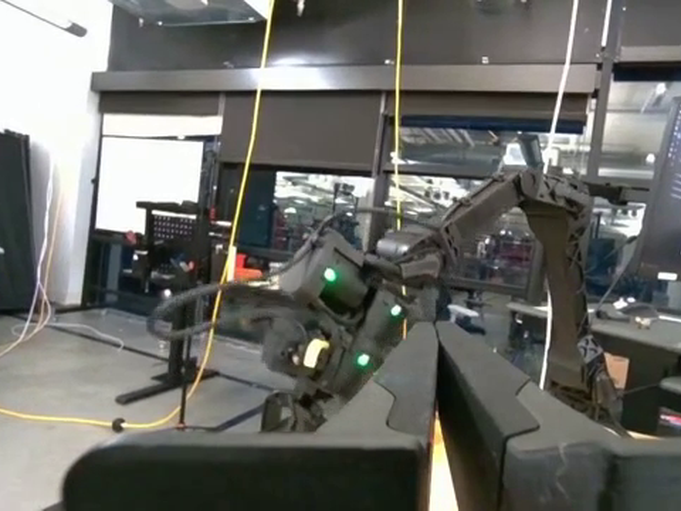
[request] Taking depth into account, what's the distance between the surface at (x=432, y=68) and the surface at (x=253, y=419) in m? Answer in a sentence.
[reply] In the real scene, the surface at (x=432, y=68) and the surface at (x=253, y=419) are separated by 2.61 meters, point to point.
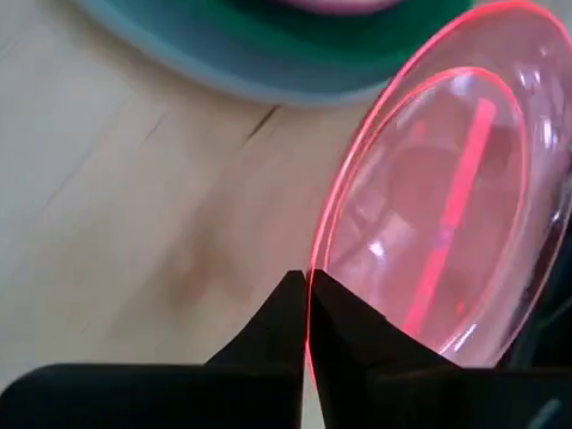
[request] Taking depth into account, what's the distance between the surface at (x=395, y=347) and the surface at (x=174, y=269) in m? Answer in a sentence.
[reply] In the real scene, the surface at (x=395, y=347) and the surface at (x=174, y=269) are separated by 0.12 meters, point to point.
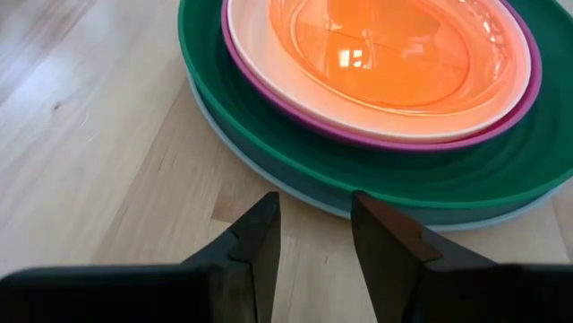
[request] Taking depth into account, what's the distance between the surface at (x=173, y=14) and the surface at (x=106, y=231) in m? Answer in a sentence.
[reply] In the real scene, the surface at (x=173, y=14) and the surface at (x=106, y=231) are separated by 0.17 meters, point to point.
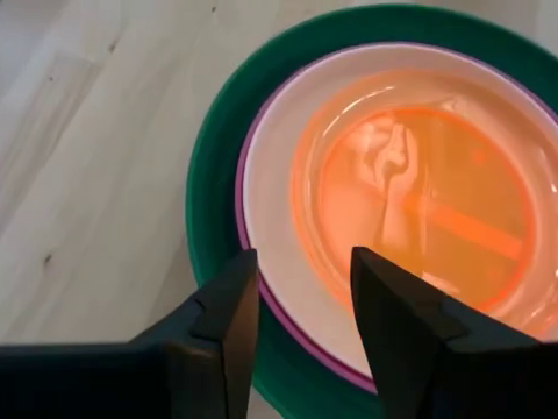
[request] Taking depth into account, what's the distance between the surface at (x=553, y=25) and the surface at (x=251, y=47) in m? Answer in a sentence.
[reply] In the real scene, the surface at (x=553, y=25) and the surface at (x=251, y=47) are separated by 0.23 meters, point to point.
